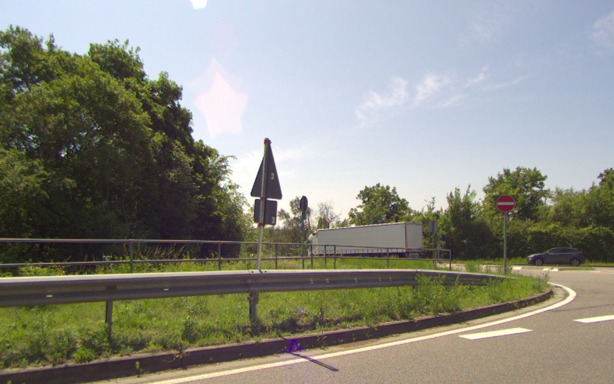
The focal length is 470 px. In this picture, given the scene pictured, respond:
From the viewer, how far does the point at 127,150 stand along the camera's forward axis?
70.1ft

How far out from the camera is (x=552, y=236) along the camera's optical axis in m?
45.3

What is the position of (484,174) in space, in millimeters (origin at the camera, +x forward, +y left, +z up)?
(58203, -21134, 1892)

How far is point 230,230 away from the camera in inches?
1145

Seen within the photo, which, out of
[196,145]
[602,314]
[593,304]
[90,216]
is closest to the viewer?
[602,314]

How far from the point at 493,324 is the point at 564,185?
51.6 metres

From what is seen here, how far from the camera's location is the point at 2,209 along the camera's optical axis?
18.0m

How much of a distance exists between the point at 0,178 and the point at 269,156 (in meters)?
13.3

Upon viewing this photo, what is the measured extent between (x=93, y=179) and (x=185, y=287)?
16.7m

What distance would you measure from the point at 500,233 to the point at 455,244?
15.7 feet

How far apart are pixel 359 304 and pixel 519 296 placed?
5048mm

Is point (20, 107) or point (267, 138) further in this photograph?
point (20, 107)

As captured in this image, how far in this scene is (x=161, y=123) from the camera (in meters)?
27.5

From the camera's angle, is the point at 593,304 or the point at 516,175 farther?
the point at 516,175

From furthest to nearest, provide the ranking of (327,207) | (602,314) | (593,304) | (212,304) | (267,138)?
1. (327,207)
2. (593,304)
3. (602,314)
4. (212,304)
5. (267,138)

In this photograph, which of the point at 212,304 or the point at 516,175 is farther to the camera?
the point at 516,175

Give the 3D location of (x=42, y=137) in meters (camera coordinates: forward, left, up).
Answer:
(19.23, 11.05, 2.19)

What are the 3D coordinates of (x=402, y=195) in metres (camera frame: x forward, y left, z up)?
(64.45, -12.77, -0.51)

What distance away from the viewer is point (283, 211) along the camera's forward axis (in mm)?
78960

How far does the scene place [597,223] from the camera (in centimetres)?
4399

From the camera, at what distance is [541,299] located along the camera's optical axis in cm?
1077

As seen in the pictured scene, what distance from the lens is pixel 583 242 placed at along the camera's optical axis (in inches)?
1747

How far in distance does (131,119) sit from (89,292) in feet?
57.6
